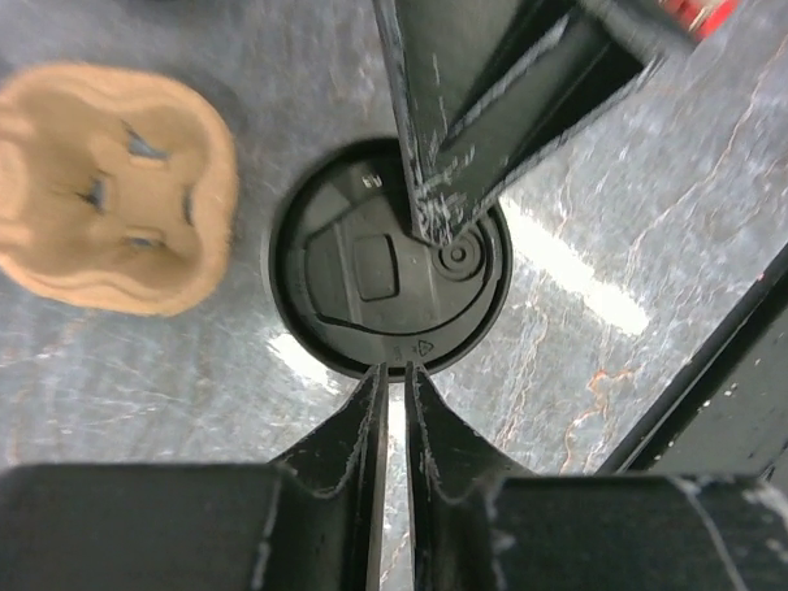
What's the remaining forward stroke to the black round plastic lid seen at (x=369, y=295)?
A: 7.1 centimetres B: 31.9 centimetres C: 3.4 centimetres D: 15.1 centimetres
C
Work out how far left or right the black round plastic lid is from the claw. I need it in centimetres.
Left 0.9 centimetres.
